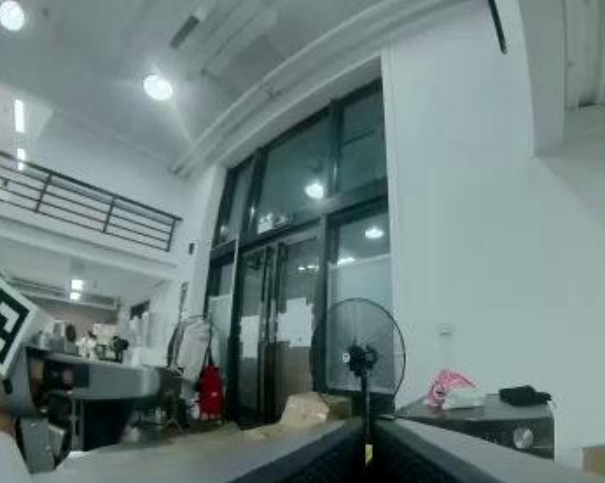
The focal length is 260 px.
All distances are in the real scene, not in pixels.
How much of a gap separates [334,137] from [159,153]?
4.133 metres

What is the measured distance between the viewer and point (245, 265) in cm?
397.6

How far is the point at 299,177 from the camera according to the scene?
3.792 metres

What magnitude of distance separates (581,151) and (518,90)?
0.786 m

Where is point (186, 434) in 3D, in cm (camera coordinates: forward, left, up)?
(264.5, 151.1, -216.9)

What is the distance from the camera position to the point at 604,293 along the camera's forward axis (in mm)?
836

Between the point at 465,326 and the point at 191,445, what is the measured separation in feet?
9.645

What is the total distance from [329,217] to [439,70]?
1925 mm

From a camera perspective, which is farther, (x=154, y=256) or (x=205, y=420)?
(x=154, y=256)

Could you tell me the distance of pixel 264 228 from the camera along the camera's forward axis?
144.60 inches

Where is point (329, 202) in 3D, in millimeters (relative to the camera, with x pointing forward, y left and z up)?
(2991, -293, 443)

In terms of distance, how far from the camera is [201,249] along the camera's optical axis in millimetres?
4733

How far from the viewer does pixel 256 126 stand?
4493 millimetres

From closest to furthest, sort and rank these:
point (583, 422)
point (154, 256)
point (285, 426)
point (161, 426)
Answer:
point (583, 422) → point (285, 426) → point (161, 426) → point (154, 256)

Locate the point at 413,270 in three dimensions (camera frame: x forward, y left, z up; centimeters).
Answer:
(177.1, -78.9, -19.6)

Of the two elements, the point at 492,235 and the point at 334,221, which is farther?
the point at 334,221

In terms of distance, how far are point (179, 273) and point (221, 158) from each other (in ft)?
7.430

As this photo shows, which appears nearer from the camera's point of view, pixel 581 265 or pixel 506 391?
pixel 506 391

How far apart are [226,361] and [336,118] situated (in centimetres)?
369.1

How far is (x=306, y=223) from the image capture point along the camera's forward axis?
124.52 inches

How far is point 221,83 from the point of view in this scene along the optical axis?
15.236 feet

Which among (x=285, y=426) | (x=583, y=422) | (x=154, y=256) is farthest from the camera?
(x=154, y=256)

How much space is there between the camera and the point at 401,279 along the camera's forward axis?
1819mm
